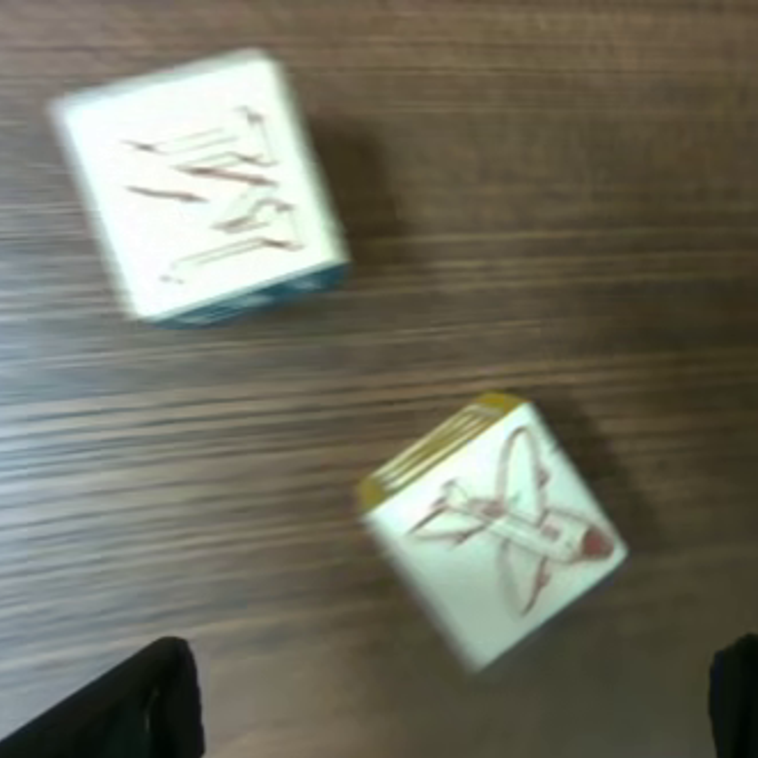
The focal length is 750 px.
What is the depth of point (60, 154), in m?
0.126
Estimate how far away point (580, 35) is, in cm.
14.2
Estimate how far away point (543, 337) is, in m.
0.144
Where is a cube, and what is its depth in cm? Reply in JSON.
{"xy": [188, 156], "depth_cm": 10.2}
